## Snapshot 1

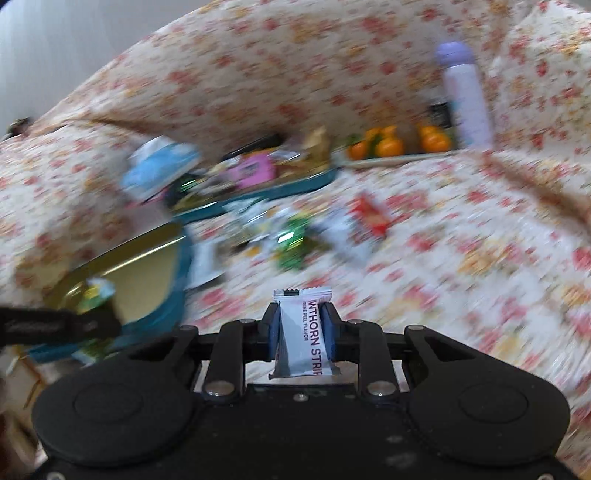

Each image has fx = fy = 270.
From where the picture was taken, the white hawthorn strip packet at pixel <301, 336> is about 12 cm away.
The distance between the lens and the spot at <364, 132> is 52 cm.
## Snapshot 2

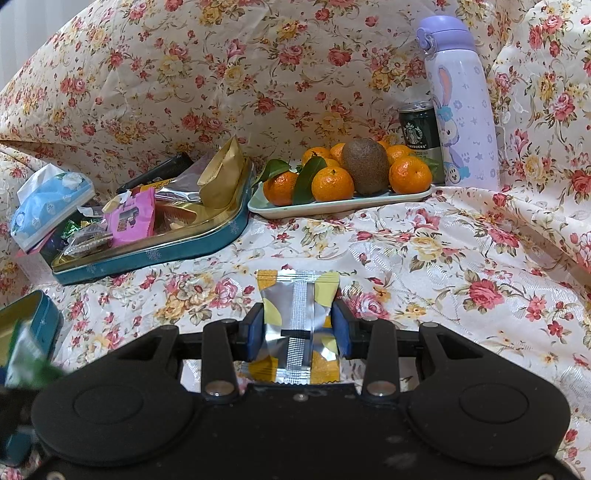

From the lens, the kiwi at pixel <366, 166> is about 26 cm away.
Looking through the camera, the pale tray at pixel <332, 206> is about 25 cm away.
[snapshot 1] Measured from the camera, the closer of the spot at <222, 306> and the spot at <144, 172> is the spot at <222, 306>.
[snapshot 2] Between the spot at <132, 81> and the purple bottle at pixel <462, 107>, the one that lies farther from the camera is the spot at <132, 81>.
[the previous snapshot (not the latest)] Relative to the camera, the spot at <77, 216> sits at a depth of 38 cm.
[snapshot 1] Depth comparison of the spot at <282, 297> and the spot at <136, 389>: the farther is the spot at <282, 297>.
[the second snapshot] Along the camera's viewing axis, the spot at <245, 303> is 19 cm out.
